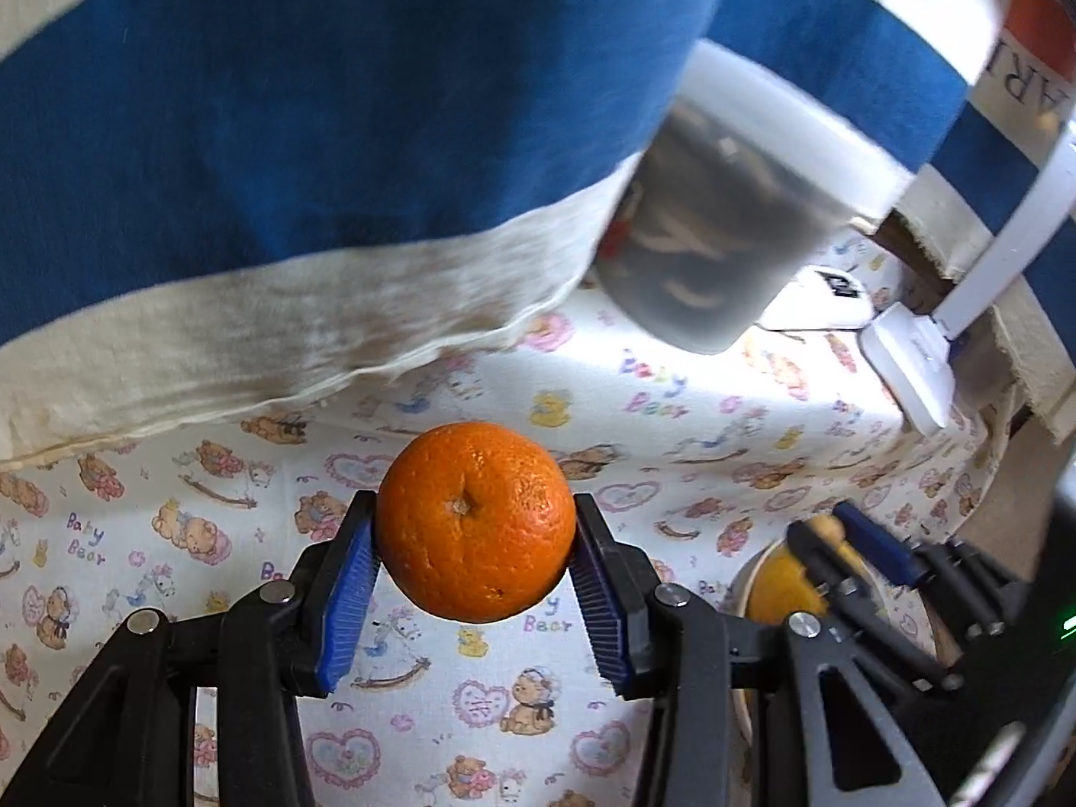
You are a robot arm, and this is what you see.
Is the orange seen at (473, 521) wider than 0.03 m in width? Answer: yes
If the robot picked up the baby-bear patterned cloth seen at (478, 746) and set it down at the orange seen at (473, 521), would the object move farther from the camera or closer to the camera? Answer: closer
As seen in the frame, should the baby-bear patterned cloth seen at (478, 746) be carried up or down to reach the orange seen at (473, 521)? Answer: up
